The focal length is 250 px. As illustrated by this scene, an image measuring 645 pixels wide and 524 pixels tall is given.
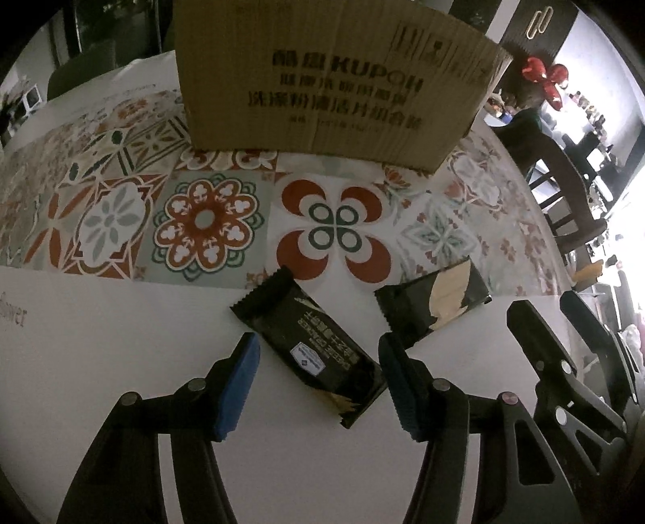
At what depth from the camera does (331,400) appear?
114 millimetres

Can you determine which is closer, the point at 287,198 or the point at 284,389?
the point at 284,389

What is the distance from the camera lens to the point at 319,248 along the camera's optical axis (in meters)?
0.160

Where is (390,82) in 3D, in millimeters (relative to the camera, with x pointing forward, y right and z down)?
(126, 48, -131)

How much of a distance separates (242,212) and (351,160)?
10.7 centimetres

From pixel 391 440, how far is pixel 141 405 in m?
0.129

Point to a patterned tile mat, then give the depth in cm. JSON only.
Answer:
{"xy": [202, 210], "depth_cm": 15.8}

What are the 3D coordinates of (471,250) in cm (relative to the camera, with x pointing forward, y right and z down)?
(18.5, 13.1, -2.1)

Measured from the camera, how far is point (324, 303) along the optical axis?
14.5cm

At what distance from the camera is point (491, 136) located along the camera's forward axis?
31.0 cm

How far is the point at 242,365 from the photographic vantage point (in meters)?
0.089

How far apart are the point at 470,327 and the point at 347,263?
104 mm

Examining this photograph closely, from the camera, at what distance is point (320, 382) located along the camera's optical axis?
116mm

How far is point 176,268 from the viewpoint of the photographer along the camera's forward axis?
0.138m

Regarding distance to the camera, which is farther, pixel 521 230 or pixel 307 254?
pixel 521 230

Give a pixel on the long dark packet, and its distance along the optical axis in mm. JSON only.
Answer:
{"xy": [311, 347], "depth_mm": 123}

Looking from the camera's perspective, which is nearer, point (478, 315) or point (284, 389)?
point (284, 389)

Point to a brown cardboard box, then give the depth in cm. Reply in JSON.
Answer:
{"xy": [331, 81], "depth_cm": 12.9}

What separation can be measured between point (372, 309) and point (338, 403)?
0.061 metres

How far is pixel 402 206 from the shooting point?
0.189 m
